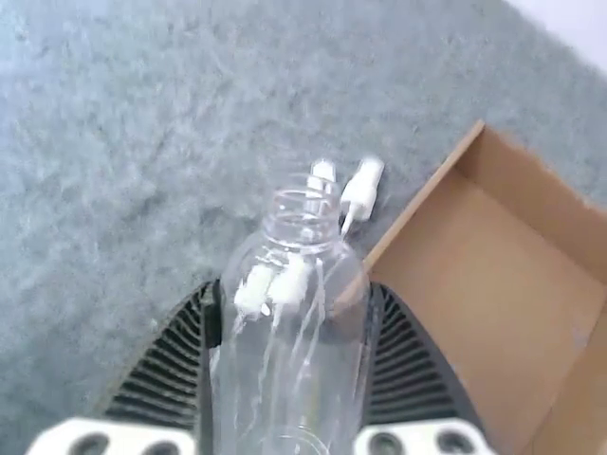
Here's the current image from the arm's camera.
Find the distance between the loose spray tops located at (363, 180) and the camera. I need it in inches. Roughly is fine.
13 in.
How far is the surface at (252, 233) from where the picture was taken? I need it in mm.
301 mm.
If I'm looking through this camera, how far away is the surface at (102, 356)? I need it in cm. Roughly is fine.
26 cm.
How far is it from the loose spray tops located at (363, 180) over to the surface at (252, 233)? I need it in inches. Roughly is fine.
4 in.
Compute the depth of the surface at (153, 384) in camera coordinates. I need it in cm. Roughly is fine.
9 cm.
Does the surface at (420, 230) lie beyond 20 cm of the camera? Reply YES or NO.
YES.
